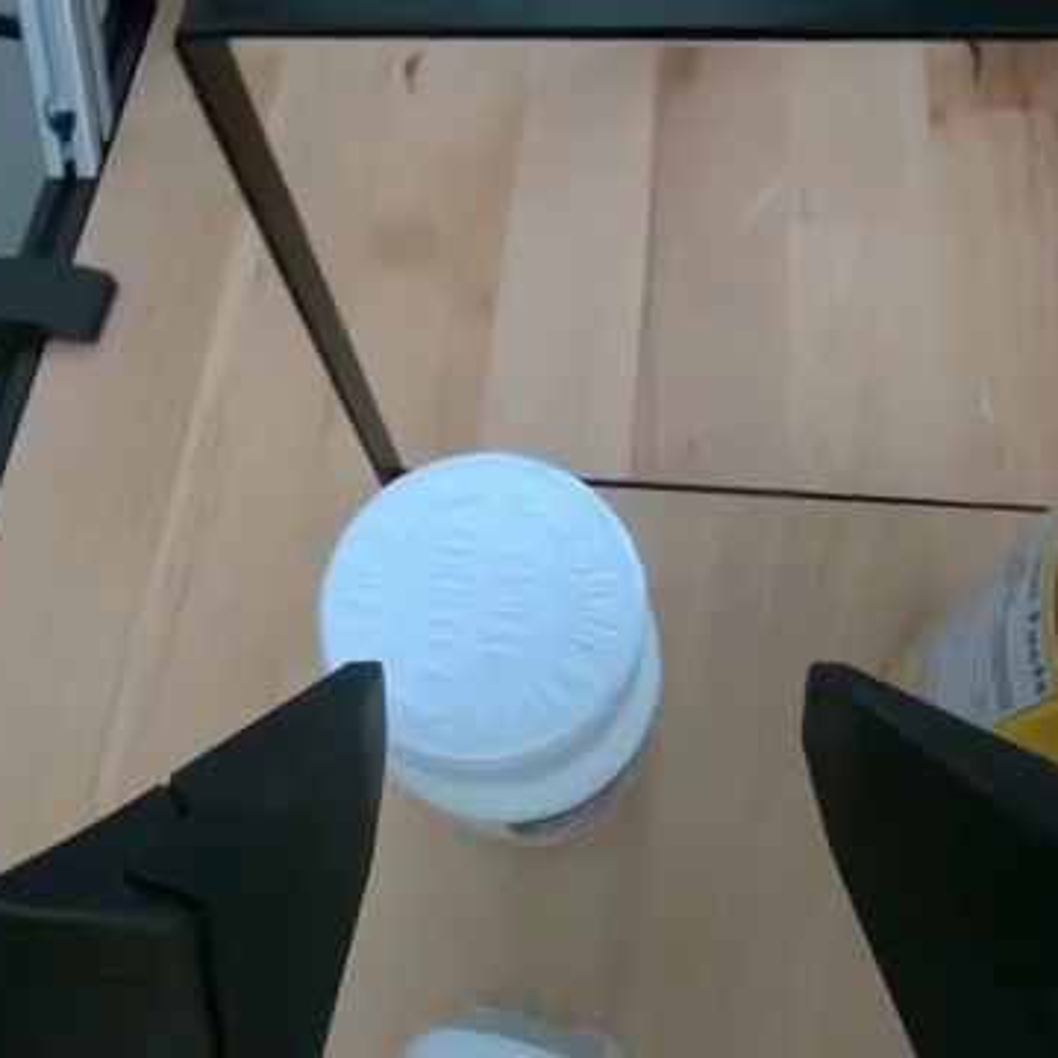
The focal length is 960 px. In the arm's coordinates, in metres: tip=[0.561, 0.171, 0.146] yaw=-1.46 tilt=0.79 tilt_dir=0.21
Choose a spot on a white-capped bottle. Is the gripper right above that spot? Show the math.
White-capped bottle: pixel (486, 630)
Spot straight below the gripper: (612, 730)
Gap right in the image ~ -0.016 m
Gap up in the image ~ 0.013 m
Image right, in the arm's axes = (cos(yaw), sin(yaw)) = (cos(-1.46), sin(-1.46)) = (0.111, -0.994)
Image up, in the arm's axes = (-sin(yaw), cos(yaw)) = (0.994, 0.111)
Move = gap right * image right + gap up * image up = -0.016 * (0.111, -0.994) + 0.013 * (0.994, 0.111) = (0.011, 0.017) m
Target = tip + move = (0.561, 0.171) + (0.011, 0.017) = (0.572, 0.188) m
Length of the move = sqrt(0.011**2 + 0.017**2) = 0.02025 m
Lined up (within 0.02 m)? 0.02025 >= 0.02, so no
